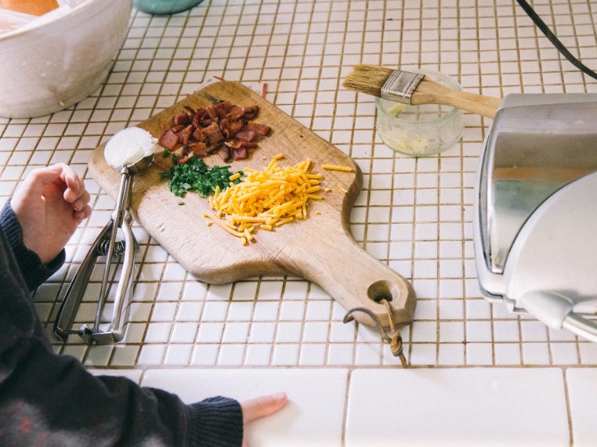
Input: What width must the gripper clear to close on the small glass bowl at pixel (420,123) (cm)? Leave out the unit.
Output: 9.0
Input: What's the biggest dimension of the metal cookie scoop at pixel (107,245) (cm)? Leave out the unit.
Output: 21.0
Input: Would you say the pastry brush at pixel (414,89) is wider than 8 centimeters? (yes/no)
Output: No
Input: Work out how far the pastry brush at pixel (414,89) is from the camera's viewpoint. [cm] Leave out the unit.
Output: 105.4
